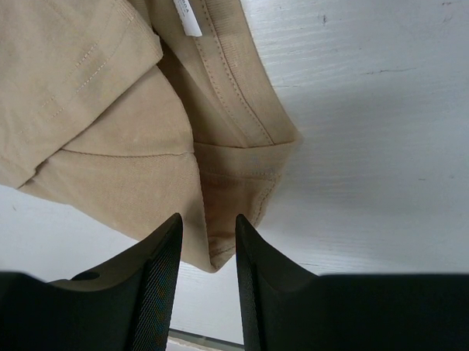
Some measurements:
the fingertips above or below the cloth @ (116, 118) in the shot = below
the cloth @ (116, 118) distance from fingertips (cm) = 7.0
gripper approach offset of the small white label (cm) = 4.0
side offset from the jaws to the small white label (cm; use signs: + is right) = -0.6
